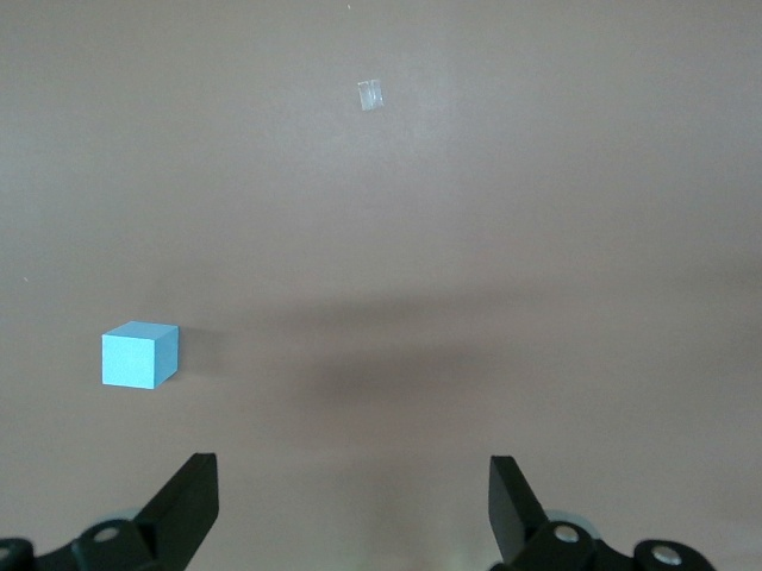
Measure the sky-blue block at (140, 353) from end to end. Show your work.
True size: about 8.0 cm
Edges: (140, 322), (140, 387)
Size in pixels = 387 - 322 = 65 px
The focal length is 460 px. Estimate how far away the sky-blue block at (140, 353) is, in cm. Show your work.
Depth = focal length * true size / size in pixels = 460 * 8.0 / 65 = 56.6 cm
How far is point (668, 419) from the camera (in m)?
0.596
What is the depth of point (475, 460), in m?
0.613
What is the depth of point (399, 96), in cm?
51.4
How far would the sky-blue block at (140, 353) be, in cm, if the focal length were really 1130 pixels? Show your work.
Depth = focal length * true size / size in pixels = 1130 * 8.0 / 65 = 139.1 cm
